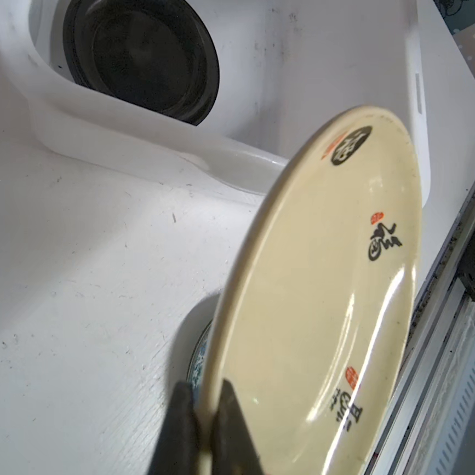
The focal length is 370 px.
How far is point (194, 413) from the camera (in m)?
0.08
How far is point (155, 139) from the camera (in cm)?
18.7
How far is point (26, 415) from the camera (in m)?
0.26
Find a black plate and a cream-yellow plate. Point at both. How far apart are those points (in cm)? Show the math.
Black plate: at (139, 46), depth ≈ 34.7 cm
Cream-yellow plate: at (314, 308), depth ≈ 15.0 cm
Offset in the image plane ≈ 19.8 cm
Depth offset = 34.7 − 15.0 = 19.7 cm
Straight-line distance = √(offset in the image plane² + depth offset²) = √(19.8² + 19.7²) = 27.9 cm
